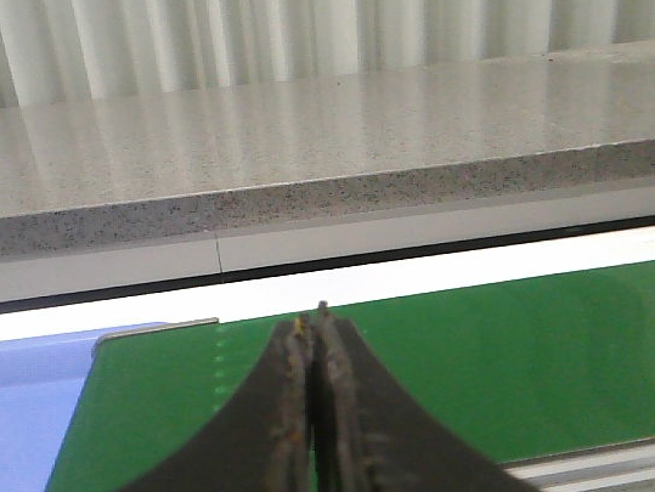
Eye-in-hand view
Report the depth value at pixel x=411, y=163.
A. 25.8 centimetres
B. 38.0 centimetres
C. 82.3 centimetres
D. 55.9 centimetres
D
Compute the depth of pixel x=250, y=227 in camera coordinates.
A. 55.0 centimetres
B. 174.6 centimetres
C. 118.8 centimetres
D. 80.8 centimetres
A
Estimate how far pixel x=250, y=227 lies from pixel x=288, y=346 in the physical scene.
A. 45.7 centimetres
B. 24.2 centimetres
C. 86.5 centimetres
A
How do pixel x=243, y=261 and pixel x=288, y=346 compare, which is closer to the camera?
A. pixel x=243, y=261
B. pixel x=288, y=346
B
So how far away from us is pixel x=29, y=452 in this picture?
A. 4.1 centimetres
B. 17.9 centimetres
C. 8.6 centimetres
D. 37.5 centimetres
D
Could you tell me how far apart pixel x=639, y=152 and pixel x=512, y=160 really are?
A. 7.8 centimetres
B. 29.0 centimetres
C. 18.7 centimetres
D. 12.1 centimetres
D
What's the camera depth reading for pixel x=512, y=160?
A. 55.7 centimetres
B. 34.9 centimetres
A
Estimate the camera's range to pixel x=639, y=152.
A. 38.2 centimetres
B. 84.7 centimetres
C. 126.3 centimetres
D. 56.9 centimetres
D
